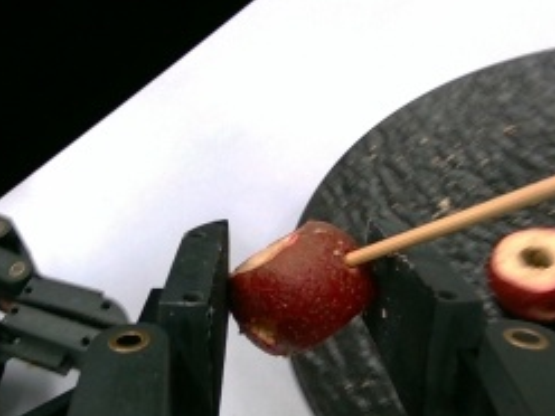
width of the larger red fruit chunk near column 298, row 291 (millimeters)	24
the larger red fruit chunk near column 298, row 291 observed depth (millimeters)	88
